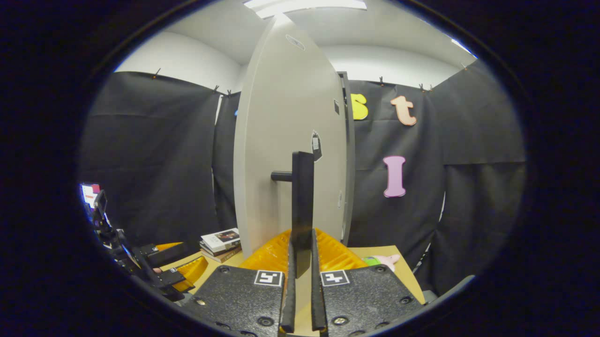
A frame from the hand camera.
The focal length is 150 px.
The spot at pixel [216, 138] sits 113.4 cm from the camera.
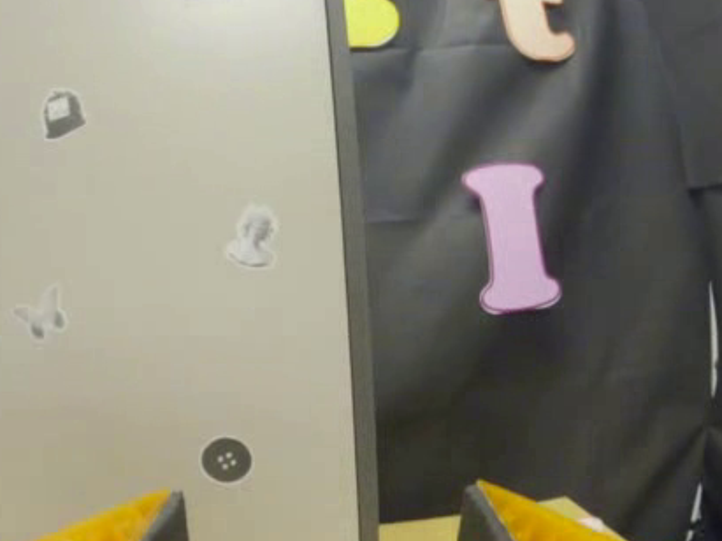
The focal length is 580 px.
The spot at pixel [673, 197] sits 98.6 cm from the camera.
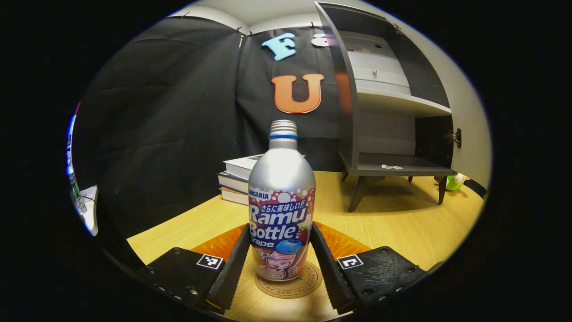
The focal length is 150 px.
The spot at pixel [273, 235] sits 10.0 cm from the camera.
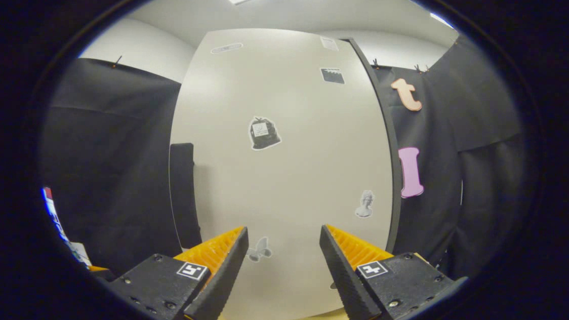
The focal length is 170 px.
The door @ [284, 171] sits 24.9 cm from the camera.
